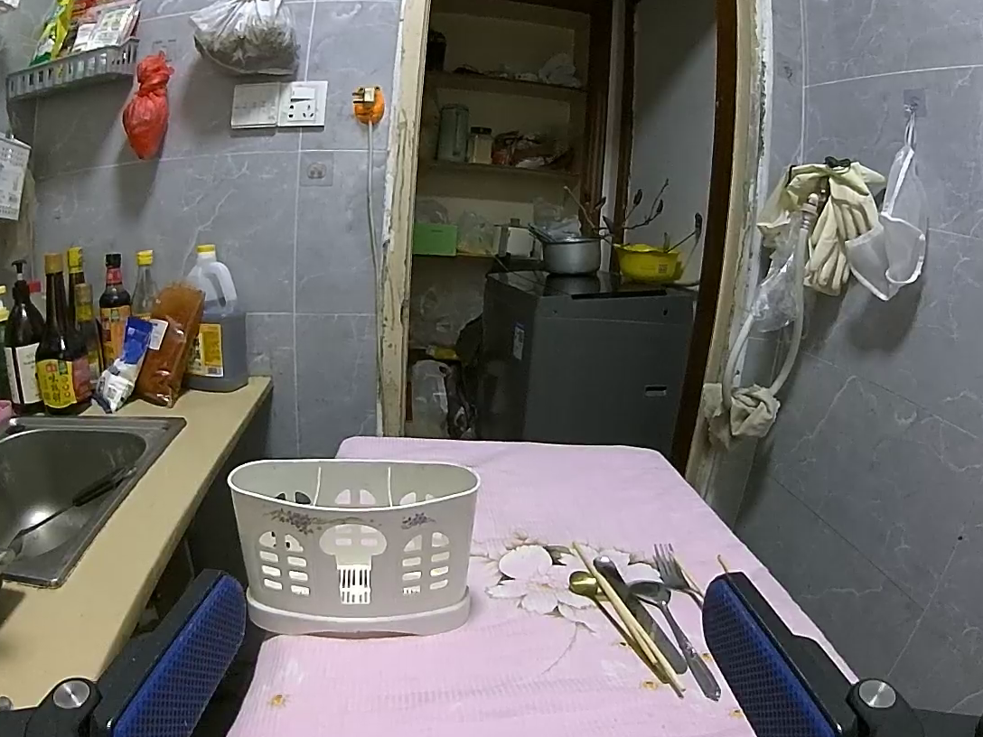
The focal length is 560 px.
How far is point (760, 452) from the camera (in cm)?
116.2
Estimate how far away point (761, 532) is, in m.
1.147
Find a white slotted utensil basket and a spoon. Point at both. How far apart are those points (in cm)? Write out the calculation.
White slotted utensil basket: at (350, 547), depth: about 37.8 cm
Spoon: at (651, 592), depth: about 47.8 cm
Gap in the image plane: about 26.0 cm
Depth gap = 47.8 - 37.8 = 10.0 cm
Total distance = sqrt(gap in the image plane^2 + depth gap^2) = sqrt(26.0^2 + 10.0^2) = 27.9 cm
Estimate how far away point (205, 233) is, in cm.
87.4
